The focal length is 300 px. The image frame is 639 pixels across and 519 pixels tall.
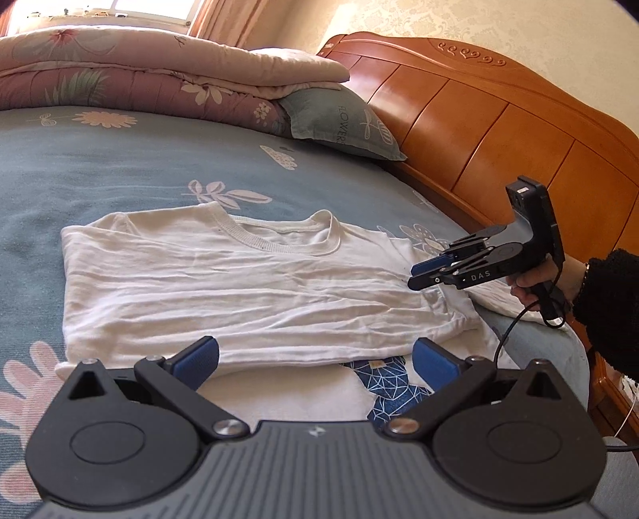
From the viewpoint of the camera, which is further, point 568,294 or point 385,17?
point 385,17

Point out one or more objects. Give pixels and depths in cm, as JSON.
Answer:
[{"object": "grey-green pillow", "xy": [343, 119], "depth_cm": 79.8}, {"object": "folded quilt", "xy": [159, 80], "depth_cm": 56.7}]

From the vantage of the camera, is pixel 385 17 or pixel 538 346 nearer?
pixel 538 346

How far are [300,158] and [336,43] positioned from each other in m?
1.233

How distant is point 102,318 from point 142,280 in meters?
0.051

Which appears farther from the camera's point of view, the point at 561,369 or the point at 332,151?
the point at 332,151

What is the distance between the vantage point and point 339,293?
0.918 feet

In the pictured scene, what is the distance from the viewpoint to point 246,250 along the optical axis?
283 mm

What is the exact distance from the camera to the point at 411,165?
0.962m

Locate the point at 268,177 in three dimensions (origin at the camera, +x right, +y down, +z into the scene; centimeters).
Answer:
(-7.9, -15.3, 47.2)

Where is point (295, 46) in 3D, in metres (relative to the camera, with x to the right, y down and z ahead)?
(-0.150, -1.647, 1.741)

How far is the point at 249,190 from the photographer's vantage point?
398mm

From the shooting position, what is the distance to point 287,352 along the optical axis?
19.6 centimetres

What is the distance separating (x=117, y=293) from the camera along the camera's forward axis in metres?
0.172

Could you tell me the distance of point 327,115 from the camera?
0.770 m

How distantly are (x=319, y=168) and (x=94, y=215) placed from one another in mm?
512

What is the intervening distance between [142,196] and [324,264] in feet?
0.718

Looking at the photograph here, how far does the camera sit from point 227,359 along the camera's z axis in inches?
6.71
